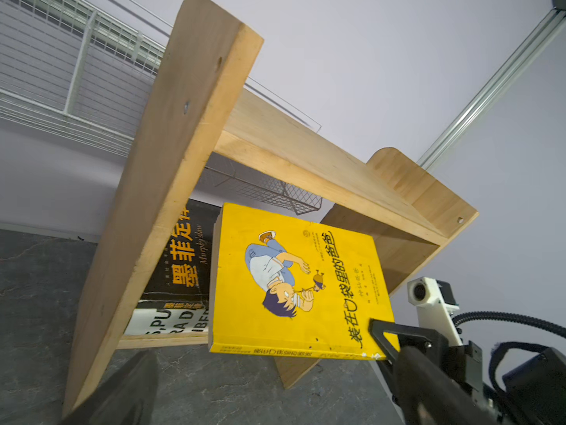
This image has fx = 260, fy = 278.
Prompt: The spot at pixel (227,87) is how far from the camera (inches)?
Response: 5.7 in.

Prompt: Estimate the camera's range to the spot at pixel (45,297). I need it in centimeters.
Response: 41.8 cm.

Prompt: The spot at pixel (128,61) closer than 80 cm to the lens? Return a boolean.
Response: True

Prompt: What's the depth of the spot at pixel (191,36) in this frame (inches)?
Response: 7.7 in.

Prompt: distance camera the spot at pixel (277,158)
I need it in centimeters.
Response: 18.4 cm.

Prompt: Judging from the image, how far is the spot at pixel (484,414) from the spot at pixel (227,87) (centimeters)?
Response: 15.6 cm.

